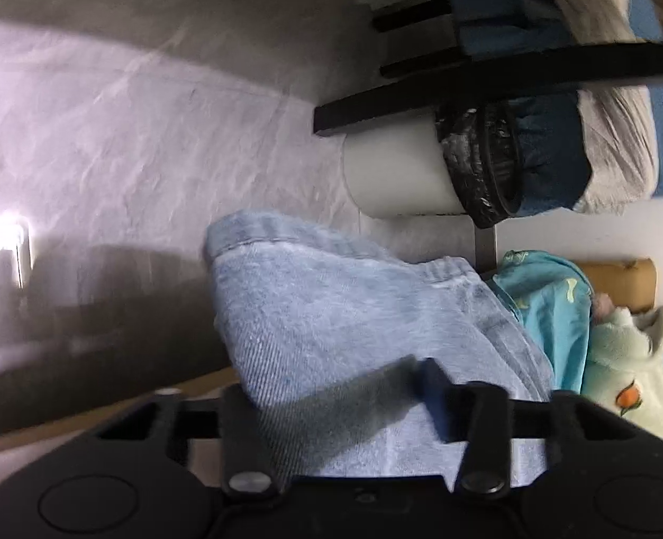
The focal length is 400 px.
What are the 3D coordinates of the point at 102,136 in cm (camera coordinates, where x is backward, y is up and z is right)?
(-36.8, 14.7, -25.8)

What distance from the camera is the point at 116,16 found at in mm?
352

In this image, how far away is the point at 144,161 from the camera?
41.0 cm

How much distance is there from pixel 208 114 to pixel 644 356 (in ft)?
2.223

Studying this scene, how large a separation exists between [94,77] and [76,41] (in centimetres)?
5.4

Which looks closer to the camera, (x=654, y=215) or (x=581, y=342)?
(x=581, y=342)

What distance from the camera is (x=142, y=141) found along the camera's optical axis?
1.336 feet

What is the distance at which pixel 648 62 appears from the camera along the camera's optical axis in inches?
10.83

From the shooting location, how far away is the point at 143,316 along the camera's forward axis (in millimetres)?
417

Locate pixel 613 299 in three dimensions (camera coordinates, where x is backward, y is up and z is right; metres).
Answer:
(-0.758, -0.070, 0.665)

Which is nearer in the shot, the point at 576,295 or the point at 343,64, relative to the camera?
the point at 576,295

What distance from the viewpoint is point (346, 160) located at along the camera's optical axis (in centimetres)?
66.3

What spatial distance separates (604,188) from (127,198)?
652 mm

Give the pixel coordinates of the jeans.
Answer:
(337, 314)

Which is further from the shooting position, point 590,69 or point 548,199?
point 548,199

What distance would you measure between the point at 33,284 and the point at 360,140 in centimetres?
53.1

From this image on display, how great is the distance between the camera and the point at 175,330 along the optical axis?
1.473 feet

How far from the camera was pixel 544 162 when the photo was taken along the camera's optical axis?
601 millimetres

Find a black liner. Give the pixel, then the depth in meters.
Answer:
(483, 162), 0.508 meters
